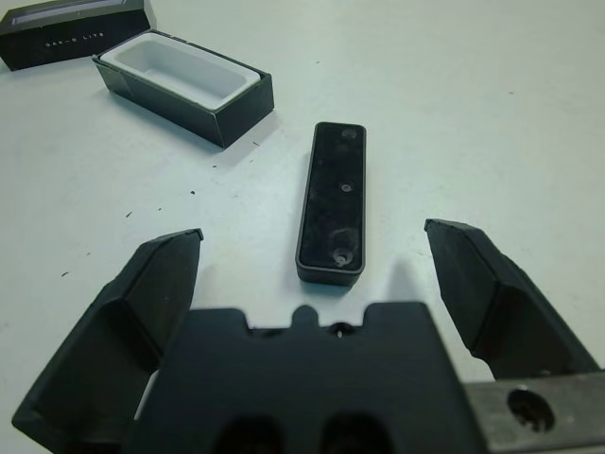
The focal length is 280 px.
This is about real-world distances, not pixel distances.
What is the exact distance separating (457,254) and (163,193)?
0.452 feet

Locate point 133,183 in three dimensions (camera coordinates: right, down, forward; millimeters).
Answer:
(-94, -31, 147)

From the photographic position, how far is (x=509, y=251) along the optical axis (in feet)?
0.43

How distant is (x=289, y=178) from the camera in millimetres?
152

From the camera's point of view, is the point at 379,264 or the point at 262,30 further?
the point at 262,30

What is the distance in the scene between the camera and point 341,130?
148 mm

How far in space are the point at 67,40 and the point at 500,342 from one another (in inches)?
12.59

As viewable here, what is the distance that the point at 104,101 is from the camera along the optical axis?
0.600 feet

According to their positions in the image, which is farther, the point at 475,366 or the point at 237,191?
the point at 237,191

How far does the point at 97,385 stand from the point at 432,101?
0.23m

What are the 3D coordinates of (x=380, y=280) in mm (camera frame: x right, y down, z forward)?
(30, 17, 123)

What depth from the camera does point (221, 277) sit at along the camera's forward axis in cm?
12.1

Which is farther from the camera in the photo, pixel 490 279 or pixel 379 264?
pixel 379 264

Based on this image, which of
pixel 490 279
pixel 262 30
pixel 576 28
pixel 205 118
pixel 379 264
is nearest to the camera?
pixel 490 279

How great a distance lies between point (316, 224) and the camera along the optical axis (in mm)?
118

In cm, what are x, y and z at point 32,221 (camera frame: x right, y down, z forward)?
(-13.6, -1.0, 13.3)

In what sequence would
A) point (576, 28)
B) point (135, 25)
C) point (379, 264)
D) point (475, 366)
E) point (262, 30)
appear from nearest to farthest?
point (475, 366)
point (379, 264)
point (135, 25)
point (262, 30)
point (576, 28)

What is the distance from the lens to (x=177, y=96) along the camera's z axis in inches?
5.98

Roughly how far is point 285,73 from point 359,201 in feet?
0.46

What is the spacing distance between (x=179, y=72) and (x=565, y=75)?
29.5cm

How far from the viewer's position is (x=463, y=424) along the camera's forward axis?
0.136ft

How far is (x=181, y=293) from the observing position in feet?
0.32

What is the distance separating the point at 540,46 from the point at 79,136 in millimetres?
365
